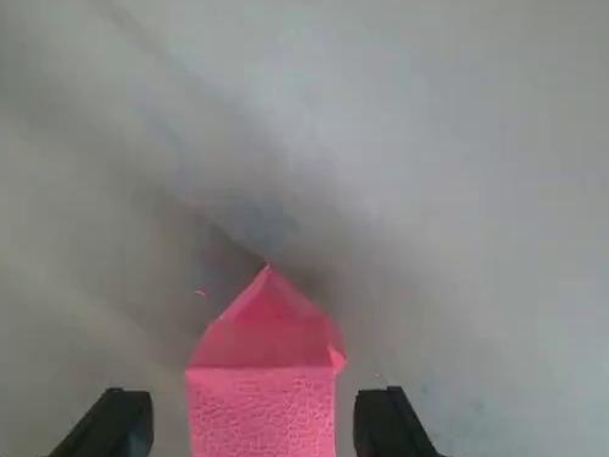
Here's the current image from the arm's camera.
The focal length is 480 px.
1. what is distance of the red block seen at 264,411 to the camera
A: 28.4 centimeters
B: 11.5 centimeters
C: 18.1 centimeters
C
2. depth of the spot at 313,425
A: 30.4 centimeters
B: 6.5 centimeters
C: 10.9 centimeters
D: 18.2 centimeters
D
3. The spot at 58,114 — depth?
A: 28.5 centimeters
B: 16.8 centimeters
C: 82.1 centimeters
D: 48.4 centimeters
A
